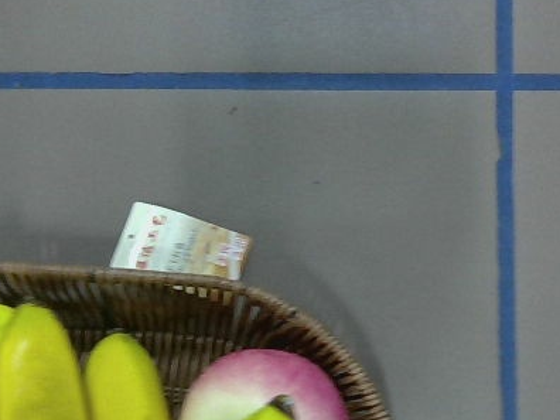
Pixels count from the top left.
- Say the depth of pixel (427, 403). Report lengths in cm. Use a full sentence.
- Pixel (427, 403) sits 36.0 cm from the camera.
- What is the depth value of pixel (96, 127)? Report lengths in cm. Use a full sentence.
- The depth of pixel (96, 127) is 39.2 cm.
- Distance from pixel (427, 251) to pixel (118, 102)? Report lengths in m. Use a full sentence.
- The distance separating pixel (118, 102) and pixel (427, 251) is roughly 0.200 m.
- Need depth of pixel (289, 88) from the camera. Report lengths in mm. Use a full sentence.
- Looking through the camera, pixel (289, 88) is about 386 mm away.
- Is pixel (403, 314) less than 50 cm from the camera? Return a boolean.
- true
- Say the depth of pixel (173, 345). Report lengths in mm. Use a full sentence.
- Measured from the camera, pixel (173, 345) is 361 mm away.
